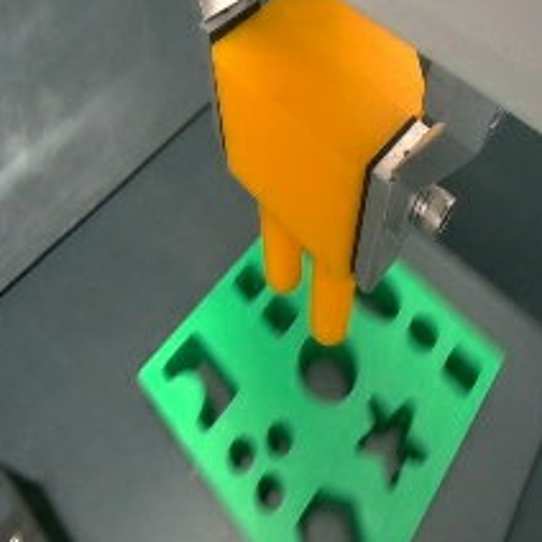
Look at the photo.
closer to viewer pixel <300, 34> vs pixel <167, 441>: pixel <300, 34>
pixel <333, 377> to the board at <333, 387> dist: 0.3 in
the board at <333, 387> depth value: 15.3 in
estimated depth of pixel <3, 6>: 17.7 in
closer to viewer pixel <333, 377> vs pixel <295, 154>: pixel <295, 154>
